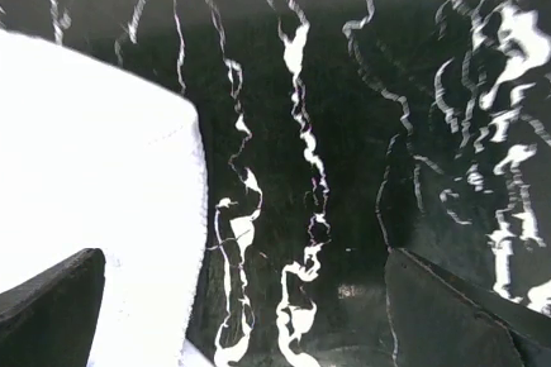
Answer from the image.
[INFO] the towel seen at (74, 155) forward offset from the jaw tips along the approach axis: 5 inches
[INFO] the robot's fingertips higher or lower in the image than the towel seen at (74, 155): lower
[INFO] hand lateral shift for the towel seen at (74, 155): left by 4 inches
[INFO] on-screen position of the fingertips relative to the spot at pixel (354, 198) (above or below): below
